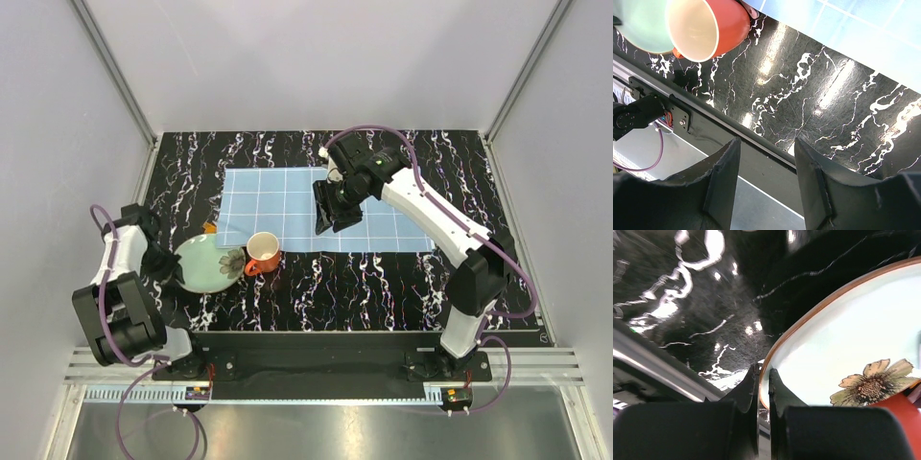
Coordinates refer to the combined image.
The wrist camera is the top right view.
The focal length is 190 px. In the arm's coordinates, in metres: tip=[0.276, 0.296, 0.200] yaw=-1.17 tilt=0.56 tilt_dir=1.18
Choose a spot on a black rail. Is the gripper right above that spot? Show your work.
Black rail: at (757, 144)
Going straight down, the gripper lands at: (815, 79)
Gap right in the image ≈ -0.117 m
Gap up in the image ≈ -0.168 m
Image right, in the arm's axes = (cos(yaw), sin(yaw)) = (cos(-1.17), sin(-1.17)) = (0.390, -0.921)
Image up, in the arm's axes = (-sin(yaw), cos(yaw)) = (0.921, 0.390)
Move = gap right * image right + gap up * image up = -0.117 * (0.390, -0.921) + (-0.168) * (0.921, 0.390) = (-0.200, 0.042) m
New position = tip + move = (0.276, 0.296) + (-0.200, 0.042) = (0.076, 0.338) m
Length of the move = sqrt((-0.200)^2 + 0.042^2) = 0.204 m
Lined up (within 0.02 m)? 0.204 >= 0.02, so no
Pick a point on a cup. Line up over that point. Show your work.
Cup: at (704, 29)
Going straight down, the gripper lands at: (815, 79)
Gap right in the image ≈ -0.151 m
Gap up in the image ≈ 0.075 m
Image right, in the arm's axes = (cos(yaw), sin(yaw)) = (cos(-1.17), sin(-1.17)) = (0.390, -0.921)
Image up, in the arm's axes = (-sin(yaw), cos(yaw)) = (0.921, 0.390)
Move = gap right * image right + gap up * image up = -0.151 * (0.390, -0.921) + 0.075 * (0.921, 0.390) = (0.010, 0.168) m
New position = tip + move = (0.276, 0.296) + (0.010, 0.168) = (0.286, 0.464) m
Length of the move = sqrt(0.010^2 + 0.168^2) = 0.168 m
Lined up already (within 0.02 m)? 0.168 >= 0.02, so no
